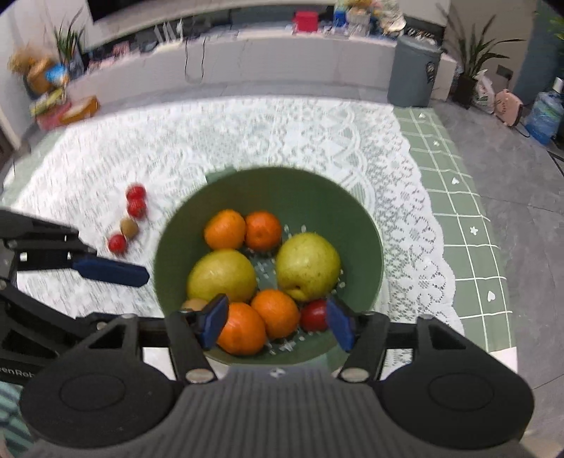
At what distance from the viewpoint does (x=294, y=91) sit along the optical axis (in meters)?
1.345

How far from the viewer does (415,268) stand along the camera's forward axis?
285mm

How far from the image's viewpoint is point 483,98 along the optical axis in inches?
47.01

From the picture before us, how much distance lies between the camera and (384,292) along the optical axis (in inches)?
10.68

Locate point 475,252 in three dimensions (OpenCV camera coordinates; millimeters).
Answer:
(270, 21, 287)

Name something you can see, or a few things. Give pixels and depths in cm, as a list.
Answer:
- red fruit (314,314): 23.4 cm

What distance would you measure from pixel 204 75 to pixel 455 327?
1724 mm

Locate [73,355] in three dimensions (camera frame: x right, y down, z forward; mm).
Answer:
(-57, 33, 52)

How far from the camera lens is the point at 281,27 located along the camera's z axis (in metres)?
1.286

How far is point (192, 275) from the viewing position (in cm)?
23.8

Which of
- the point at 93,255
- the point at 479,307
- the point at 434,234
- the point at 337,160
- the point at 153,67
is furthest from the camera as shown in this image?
the point at 153,67

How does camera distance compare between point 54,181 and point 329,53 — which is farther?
point 329,53

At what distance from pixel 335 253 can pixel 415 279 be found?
0.116 m

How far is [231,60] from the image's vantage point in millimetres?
1299

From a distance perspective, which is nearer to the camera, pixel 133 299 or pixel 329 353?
pixel 329 353

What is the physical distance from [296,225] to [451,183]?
0.275 metres

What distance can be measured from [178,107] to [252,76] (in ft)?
3.586

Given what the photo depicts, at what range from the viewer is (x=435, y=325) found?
0.256 feet
